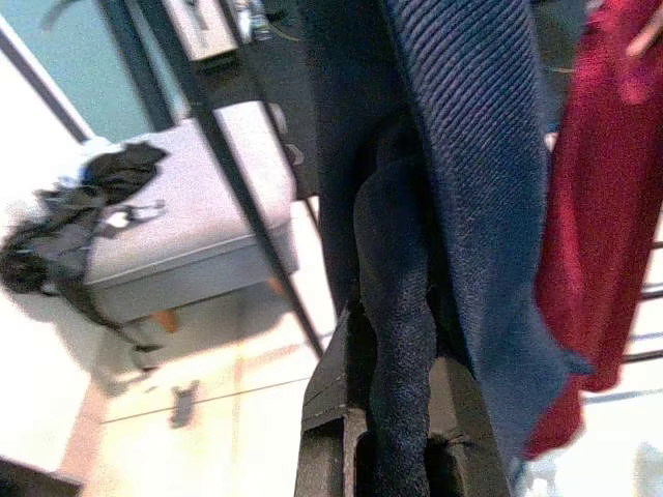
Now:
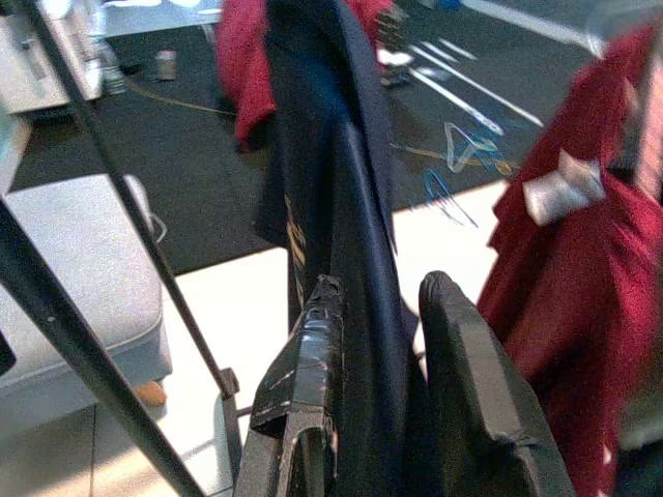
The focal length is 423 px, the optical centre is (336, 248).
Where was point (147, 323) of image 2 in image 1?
[279, 218]
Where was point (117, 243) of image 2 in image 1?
[260, 155]
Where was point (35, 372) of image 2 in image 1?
[200, 249]
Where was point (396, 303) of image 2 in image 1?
on the gripper
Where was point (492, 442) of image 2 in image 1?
on the gripper
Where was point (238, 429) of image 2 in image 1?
hidden
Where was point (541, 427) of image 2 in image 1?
on the gripper
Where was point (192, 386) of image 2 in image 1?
[318, 288]
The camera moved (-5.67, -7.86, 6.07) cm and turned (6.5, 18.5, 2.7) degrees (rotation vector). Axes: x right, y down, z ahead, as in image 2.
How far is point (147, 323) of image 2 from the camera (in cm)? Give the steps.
In image 1: (279, 218)
Lens distortion: small
Without the rotation = (279, 218) rotated by (-6.5, -18.5, -2.7) degrees = (128, 272)
Parallax in y = 272 - 323 = -51 px
Pixels from centre = 272 - 248 = 24 px
Depth = (focal length × move down - pixels from centre × move ahead) / parallax = (423 × (-7.86) - 24 × 6.07) / (-51) = (-3324.78 - 145.68) / (-51) = -3470.46 / (-51) = 68.0 cm
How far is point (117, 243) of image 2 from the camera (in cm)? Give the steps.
In image 1: (260, 155)
Lens distortion: small
Without the rotation = (260, 155) rotated by (-6.5, -18.5, -2.7) degrees = (104, 204)
Parallax in y = 204 - 243 = -39 px
Pixels from centre = 204 - 248 = -44 px
Depth = (focal length × move down - pixels from centre × move ahead) / parallax = (423 × (-7.86) - (-44) × 6.07) / (-39) = (-3324.78 - (-267.08)) / (-39) = -3057.7 / (-39) = 78.4 cm
